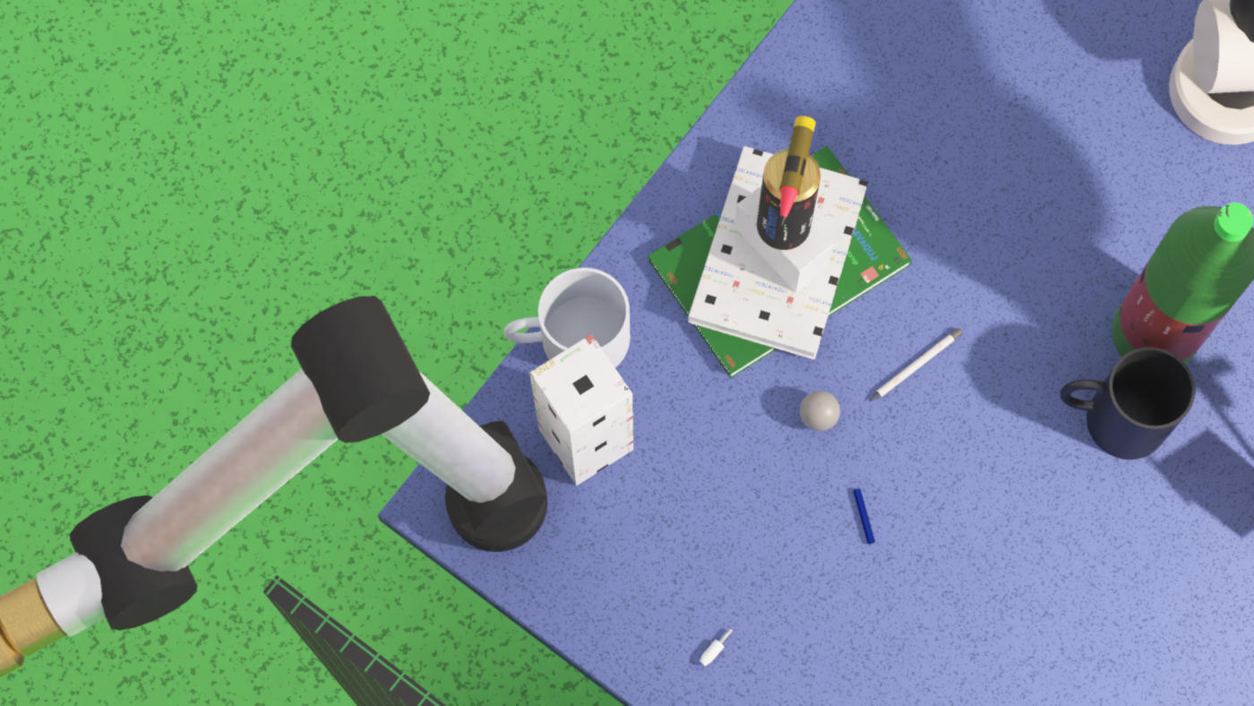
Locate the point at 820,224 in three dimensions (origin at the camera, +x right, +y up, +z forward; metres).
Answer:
(0.195, 0.130, 2.172)

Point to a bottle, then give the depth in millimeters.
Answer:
[1189, 282], 1934 millimeters

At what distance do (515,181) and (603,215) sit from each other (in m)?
0.140

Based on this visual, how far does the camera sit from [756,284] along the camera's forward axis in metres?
2.153

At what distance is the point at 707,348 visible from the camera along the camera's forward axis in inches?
85.37

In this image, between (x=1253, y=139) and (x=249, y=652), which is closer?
(x=1253, y=139)

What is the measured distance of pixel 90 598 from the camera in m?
1.696

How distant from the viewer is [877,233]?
7.184 feet

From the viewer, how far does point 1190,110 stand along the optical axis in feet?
7.250

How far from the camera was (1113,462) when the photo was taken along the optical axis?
6.982 ft

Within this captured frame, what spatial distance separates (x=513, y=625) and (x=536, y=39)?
888 millimetres

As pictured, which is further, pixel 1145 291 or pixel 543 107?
pixel 543 107

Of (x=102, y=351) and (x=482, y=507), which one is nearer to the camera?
(x=482, y=507)

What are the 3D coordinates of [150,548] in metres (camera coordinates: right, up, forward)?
(-0.372, -0.153, 1.678)

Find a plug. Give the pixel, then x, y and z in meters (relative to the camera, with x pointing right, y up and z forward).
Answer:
[714, 649], at (0.084, -0.284, 2.063)

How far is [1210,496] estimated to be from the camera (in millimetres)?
2116

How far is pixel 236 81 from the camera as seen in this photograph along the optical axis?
10.524 feet

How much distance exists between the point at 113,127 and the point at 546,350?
1288 millimetres

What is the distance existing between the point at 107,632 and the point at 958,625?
136.0 cm
